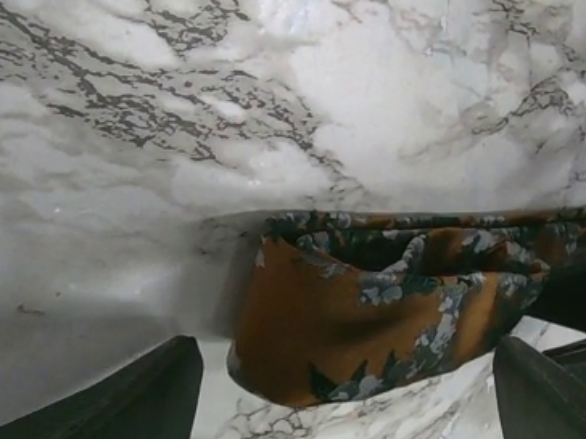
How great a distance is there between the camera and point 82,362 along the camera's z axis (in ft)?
0.48

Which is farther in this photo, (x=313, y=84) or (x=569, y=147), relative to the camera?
(x=569, y=147)

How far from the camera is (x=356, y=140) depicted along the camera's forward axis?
7.12 inches

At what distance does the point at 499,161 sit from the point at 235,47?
0.401 feet

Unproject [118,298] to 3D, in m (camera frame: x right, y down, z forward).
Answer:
(-0.039, 0.018, 0.149)

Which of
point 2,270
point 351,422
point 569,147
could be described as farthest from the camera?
point 569,147

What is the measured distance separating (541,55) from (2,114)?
0.595ft

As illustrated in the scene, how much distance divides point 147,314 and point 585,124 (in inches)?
8.04

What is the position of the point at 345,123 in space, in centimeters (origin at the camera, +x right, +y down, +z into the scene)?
(1.5, -2.6, 17.6)

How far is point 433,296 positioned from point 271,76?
67 millimetres

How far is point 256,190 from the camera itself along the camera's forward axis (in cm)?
16.4

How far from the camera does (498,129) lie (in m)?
0.22

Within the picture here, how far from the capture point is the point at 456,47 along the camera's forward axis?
0.20 meters

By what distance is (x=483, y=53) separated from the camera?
205 millimetres

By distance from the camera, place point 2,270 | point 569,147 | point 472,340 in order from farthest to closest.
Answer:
1. point 569,147
2. point 472,340
3. point 2,270

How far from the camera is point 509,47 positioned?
0.21 meters

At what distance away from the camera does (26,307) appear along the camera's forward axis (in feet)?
0.45

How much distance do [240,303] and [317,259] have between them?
38 millimetres

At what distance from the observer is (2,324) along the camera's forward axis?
0.440 feet

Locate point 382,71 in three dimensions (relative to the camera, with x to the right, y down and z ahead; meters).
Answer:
(0.025, -0.041, 0.179)

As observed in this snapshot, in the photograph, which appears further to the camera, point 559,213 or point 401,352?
point 559,213

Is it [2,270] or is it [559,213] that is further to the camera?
[559,213]
